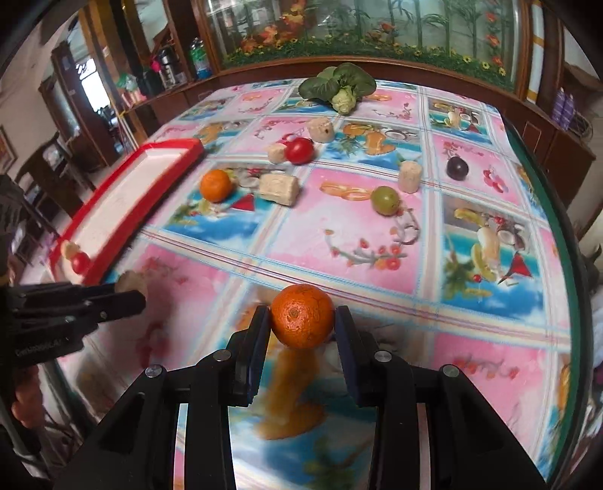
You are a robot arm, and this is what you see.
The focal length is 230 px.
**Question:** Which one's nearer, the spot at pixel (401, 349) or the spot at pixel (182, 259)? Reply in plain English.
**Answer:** Between the spot at pixel (401, 349) and the spot at pixel (182, 259), the one more in the foreground is the spot at pixel (401, 349).

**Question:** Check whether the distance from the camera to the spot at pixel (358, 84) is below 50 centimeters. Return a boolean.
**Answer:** true

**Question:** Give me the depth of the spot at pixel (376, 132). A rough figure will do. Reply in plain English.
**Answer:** From the lens, the spot at pixel (376, 132) is about 29 centimeters away.

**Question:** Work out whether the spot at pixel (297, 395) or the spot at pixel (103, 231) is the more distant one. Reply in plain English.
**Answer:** Comparing the spot at pixel (103, 231) and the spot at pixel (297, 395), the more distant object is the spot at pixel (103, 231).

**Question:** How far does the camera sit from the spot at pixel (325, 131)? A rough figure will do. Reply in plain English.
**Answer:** The distance from the camera to the spot at pixel (325, 131) is 27 centimeters.

